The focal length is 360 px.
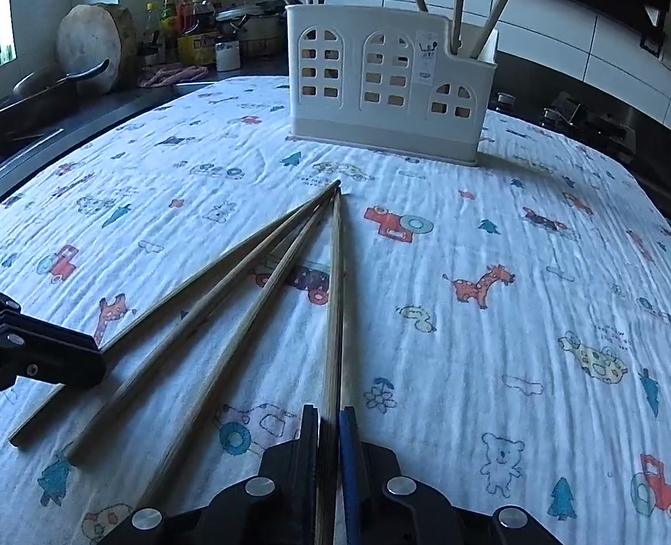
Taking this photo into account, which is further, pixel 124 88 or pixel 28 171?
pixel 124 88

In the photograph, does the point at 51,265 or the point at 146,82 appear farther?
the point at 146,82

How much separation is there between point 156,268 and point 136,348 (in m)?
0.061

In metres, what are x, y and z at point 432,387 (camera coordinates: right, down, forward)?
(0.041, 0.048, 0.144)

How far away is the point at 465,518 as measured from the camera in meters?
0.064

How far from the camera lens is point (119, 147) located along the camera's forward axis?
373mm

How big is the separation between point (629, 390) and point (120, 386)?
0.839 feet

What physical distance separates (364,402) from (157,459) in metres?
0.085

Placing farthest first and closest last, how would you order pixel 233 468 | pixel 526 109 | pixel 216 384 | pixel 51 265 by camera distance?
pixel 526 109, pixel 51 265, pixel 216 384, pixel 233 468

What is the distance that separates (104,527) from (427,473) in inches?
4.84

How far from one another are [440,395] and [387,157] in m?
0.244

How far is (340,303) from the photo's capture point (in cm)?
17.3

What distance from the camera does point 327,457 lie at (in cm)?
11.1

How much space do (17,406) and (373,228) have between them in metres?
0.229

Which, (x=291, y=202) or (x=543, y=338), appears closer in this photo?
(x=543, y=338)

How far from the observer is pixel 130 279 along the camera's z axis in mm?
189

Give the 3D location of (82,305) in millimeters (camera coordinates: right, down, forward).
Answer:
(-144, 14, 171)

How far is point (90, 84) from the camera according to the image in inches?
29.34

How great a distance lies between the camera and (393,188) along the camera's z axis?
0.909 feet

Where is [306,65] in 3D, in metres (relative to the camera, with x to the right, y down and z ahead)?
(-0.025, -0.200, 0.306)

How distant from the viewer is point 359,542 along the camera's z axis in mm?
59

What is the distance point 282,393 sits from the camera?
0.138 meters

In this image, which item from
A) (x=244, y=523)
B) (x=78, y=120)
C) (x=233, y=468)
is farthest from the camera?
(x=78, y=120)
